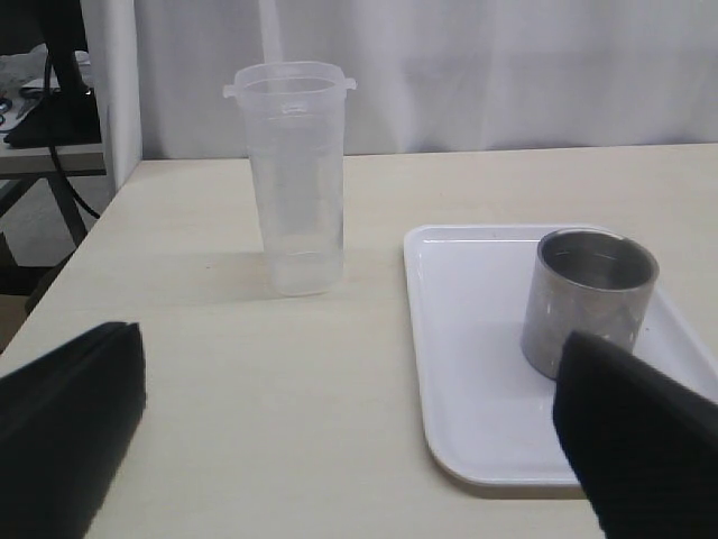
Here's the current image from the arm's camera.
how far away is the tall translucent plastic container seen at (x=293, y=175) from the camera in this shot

It's roughly 38.8 centimetres from the lens.

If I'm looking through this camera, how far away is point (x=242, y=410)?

About 34.8 centimetres.

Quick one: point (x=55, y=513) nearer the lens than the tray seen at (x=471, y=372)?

Yes

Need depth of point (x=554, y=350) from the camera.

The camera is 35.3 centimetres from point (x=554, y=350).

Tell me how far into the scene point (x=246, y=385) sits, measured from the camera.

Maybe 36.5 centimetres.

